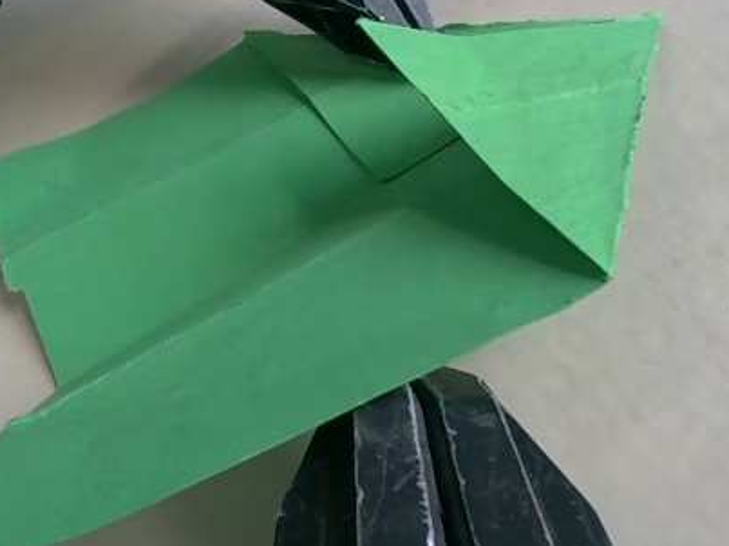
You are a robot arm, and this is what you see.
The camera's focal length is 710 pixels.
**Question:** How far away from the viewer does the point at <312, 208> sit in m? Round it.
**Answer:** 0.16

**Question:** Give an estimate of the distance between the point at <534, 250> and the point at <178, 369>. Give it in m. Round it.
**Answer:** 0.06

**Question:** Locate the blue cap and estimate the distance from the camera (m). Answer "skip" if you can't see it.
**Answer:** skip

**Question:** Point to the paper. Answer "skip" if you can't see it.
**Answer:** <322, 279>

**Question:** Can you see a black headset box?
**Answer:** No.

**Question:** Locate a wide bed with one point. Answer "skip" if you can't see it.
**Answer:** skip

